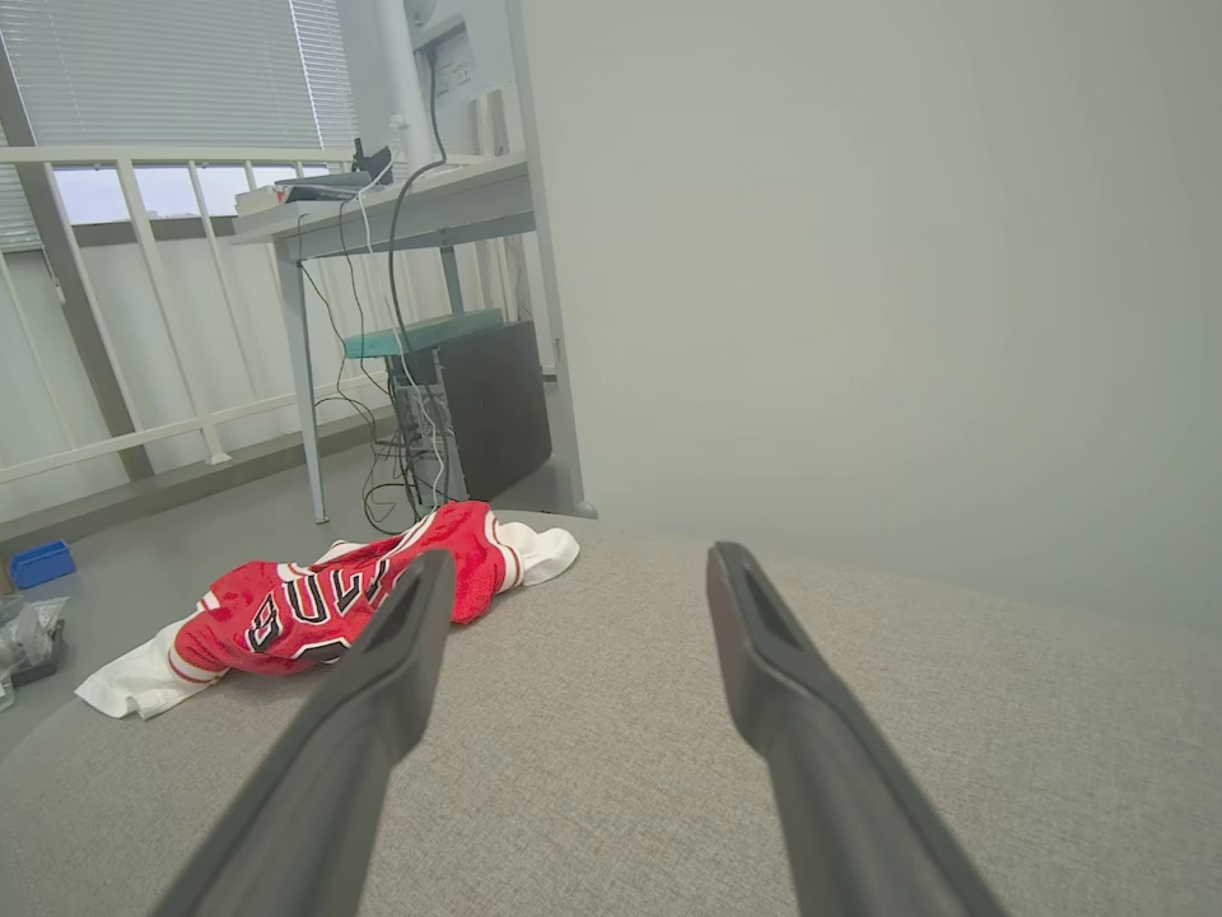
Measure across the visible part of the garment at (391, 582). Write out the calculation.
Actual size ≈ 36.3 cm
Endpoints: (101, 668), (565, 531)
Apparent size = √((565 − 101)² + (668 − 531)²) = 484 px
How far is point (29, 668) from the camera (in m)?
1.178
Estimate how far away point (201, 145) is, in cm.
201.3
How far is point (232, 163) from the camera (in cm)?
209.6
